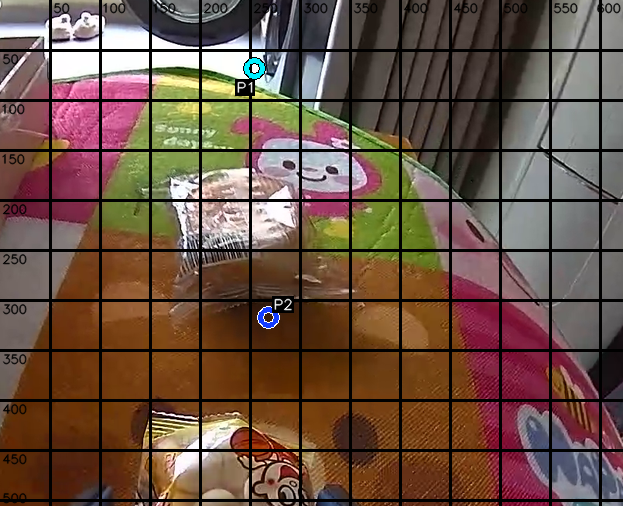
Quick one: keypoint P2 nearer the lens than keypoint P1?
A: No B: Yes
B
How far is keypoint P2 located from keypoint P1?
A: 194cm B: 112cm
A
